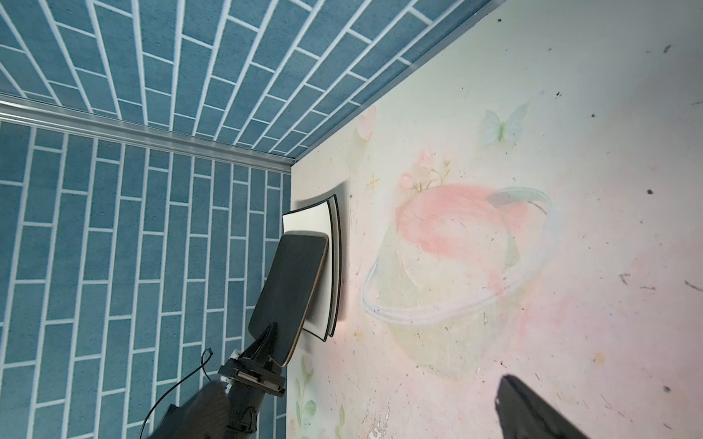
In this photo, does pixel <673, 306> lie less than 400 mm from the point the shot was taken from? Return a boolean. true
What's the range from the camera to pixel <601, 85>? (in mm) 206
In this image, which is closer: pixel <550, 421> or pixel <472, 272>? pixel <550, 421>
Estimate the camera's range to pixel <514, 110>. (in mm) 259
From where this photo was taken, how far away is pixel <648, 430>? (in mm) 166
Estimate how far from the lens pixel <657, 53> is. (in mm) 184
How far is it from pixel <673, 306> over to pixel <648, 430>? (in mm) 75
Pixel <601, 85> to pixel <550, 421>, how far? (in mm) 239
